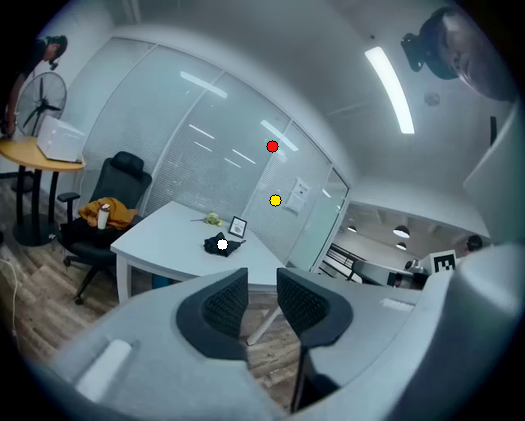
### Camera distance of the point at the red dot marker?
The camera sees the point at the red dot marker at a depth of 1.52 m.

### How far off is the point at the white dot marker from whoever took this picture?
Along the camera's viewing axis, the point at the white dot marker is 0.67 m out.

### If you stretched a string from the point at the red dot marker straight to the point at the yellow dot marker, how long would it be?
The distance separating the point at the red dot marker and the point at the yellow dot marker is roughly 0.72 m.

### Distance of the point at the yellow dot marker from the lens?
Looking through the camera, the point at the yellow dot marker is about 1.72 m away.

